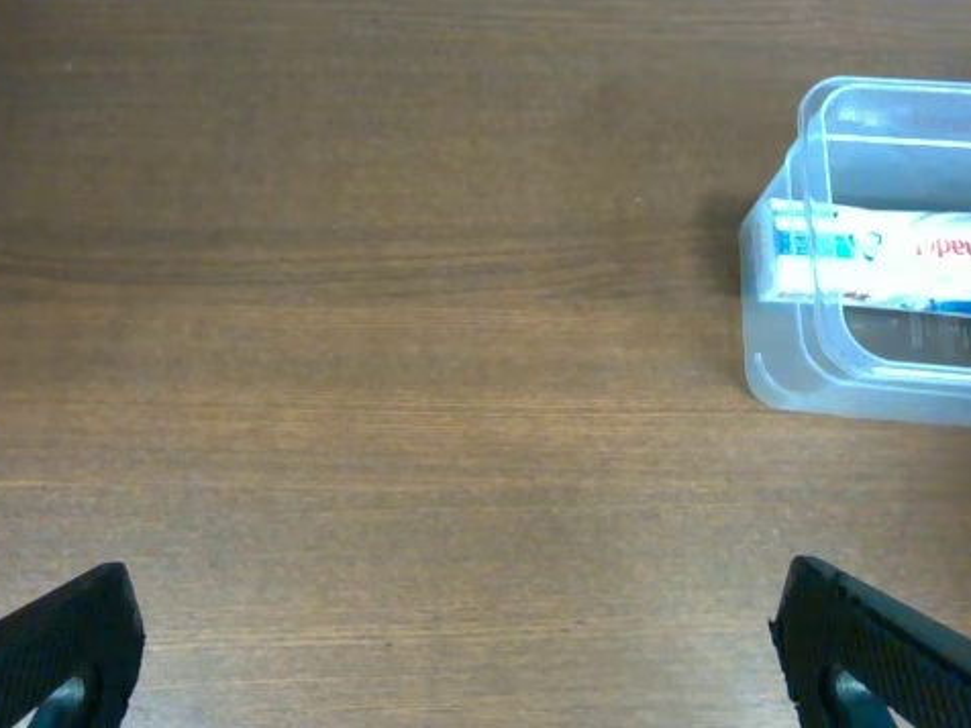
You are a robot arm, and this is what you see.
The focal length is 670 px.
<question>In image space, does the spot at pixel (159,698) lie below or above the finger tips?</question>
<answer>The spot at pixel (159,698) appears below the finger tips in the image.</answer>
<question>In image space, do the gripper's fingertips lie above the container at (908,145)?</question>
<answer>No.</answer>
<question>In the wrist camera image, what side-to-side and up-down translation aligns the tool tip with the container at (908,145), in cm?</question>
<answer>The horizontal and vertical correction to target the container at (908,145) is 20.6 cm right and 2.9 cm up.</answer>
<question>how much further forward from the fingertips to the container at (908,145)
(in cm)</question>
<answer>In the pointing direction, the distance still to close between the jaws and the container at (908,145) is 24.7 cm.</answer>
